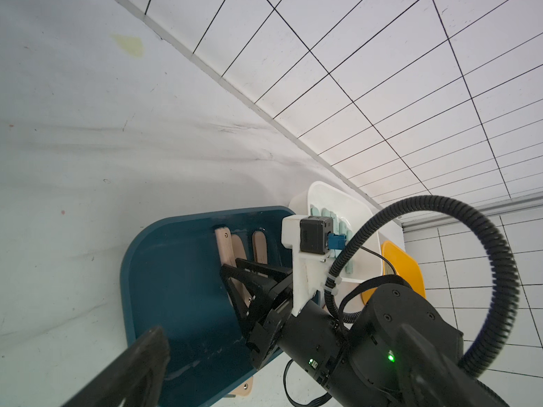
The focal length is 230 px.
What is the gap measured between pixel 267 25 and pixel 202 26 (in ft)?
0.338

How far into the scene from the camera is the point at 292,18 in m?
0.350

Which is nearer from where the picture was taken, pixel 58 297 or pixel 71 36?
pixel 58 297

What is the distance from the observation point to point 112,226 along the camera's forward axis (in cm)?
25.0

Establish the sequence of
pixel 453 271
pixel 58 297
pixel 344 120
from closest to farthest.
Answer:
pixel 58 297, pixel 344 120, pixel 453 271

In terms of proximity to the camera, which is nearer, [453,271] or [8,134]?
[8,134]

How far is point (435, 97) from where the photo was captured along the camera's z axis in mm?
436

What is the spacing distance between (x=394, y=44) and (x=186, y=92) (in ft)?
1.089

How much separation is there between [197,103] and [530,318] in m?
0.923

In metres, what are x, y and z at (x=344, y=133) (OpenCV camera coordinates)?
(0.167, -0.150, 0.534)

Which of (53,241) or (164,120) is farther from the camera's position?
(164,120)

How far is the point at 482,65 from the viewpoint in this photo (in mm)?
380

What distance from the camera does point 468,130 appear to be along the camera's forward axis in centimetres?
49.6

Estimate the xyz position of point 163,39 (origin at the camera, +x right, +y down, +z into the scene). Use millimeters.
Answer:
(-162, -230, 353)

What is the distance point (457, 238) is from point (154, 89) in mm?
940

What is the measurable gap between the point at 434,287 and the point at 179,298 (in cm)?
83.9

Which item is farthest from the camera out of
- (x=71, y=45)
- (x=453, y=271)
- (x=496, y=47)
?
(x=453, y=271)

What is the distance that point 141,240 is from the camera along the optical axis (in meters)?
0.209

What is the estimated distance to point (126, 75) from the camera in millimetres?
303

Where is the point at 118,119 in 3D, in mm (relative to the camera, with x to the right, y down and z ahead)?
(-182, -93, 282)

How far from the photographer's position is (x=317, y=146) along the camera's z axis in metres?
0.576

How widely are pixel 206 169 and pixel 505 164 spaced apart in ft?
2.316

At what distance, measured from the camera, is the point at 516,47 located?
35.1 cm
